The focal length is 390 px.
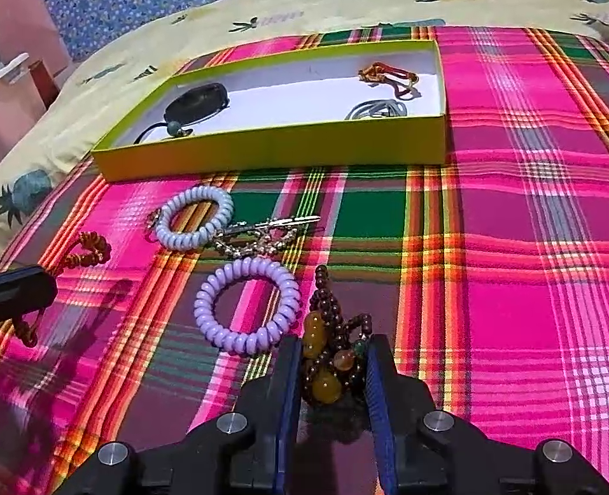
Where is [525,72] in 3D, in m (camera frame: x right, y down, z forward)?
(0.203, -0.164, 0.295)

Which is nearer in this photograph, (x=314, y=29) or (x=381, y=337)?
(x=381, y=337)

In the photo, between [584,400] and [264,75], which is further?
[264,75]

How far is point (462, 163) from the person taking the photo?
0.222 m

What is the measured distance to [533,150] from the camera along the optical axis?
0.217 meters

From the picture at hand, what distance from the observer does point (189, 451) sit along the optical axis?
69mm

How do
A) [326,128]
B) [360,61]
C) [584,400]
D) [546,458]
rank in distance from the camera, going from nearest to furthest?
[546,458] → [584,400] → [326,128] → [360,61]

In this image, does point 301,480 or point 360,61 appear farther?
point 360,61

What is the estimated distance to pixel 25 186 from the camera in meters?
0.606

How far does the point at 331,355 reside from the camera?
0.118 meters

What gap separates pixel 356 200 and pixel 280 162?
0.063 meters

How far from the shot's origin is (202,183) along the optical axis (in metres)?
0.270

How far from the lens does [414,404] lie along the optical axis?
0.280ft

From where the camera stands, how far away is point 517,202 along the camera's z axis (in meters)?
0.190

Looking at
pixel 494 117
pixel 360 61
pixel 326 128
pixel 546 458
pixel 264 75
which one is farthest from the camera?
pixel 264 75

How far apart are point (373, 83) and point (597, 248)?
237 millimetres

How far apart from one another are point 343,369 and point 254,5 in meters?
1.308

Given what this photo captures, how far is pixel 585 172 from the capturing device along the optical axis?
194 millimetres

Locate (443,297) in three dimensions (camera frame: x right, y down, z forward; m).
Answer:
(0.061, 0.022, 0.163)

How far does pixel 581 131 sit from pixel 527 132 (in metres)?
0.044

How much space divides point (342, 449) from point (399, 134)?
17.0cm

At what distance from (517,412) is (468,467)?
7.8cm

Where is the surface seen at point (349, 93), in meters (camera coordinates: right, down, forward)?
(0.037, -0.132, 0.317)
